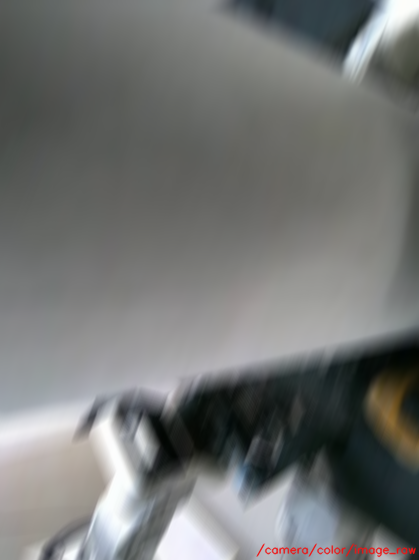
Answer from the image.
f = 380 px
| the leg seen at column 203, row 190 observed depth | 2 in |
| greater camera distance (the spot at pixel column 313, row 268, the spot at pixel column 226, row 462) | The spot at pixel column 226, row 462 |
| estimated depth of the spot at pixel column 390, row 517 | 8 in |
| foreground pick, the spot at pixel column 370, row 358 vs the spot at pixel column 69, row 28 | The spot at pixel column 69, row 28 |
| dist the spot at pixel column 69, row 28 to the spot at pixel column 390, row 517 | 10 in |
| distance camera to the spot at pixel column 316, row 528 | 13 in |
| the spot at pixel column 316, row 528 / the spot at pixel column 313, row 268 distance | 14 in |
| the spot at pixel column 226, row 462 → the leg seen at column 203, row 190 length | 8 in |
